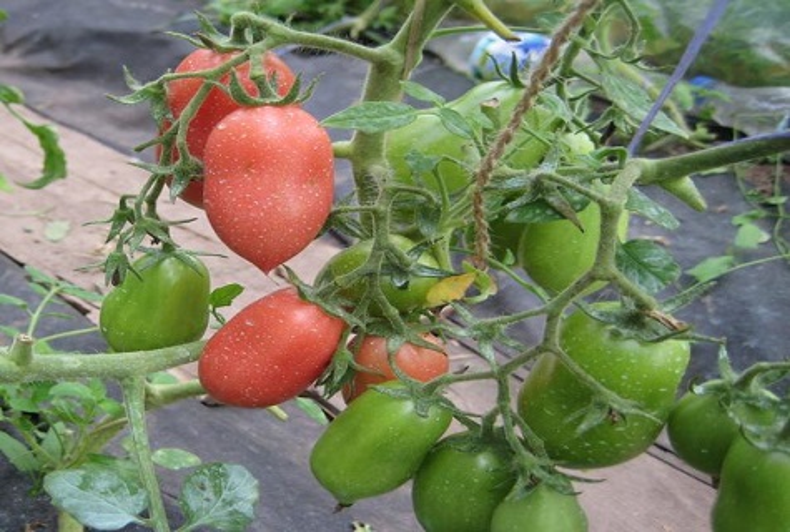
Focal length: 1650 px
[request] In the actual world, the green tomato at (614, 373) is how far from the green leaf at (373, 117)? [centimeters] Roughly is fine.
[reply] 14 centimeters
[request] What distance is the ripe red tomato at (268, 182) from the camera at? [centimeters] Roughly is fine.
[reply] 63 centimeters
[request] Estimate the true distance between the surface at (223, 55) and the ripe red tomato at (268, 182). [centimeters] Roughly is fine.
[reply] 6 centimeters
[request] Give me the range from the camera to the green leaf at (373, 117). [centimeters] Roughly is fine.
[reply] 65 centimeters
[request] What's the distance from my viewpoint to the surface at (223, 55)? [centimeters] Roughly is fine.
[reply] 66 centimeters
[request] Less than 30 centimeters from the camera: is that where the green tomato at (614, 373) is? (Y/N)
[reply] N
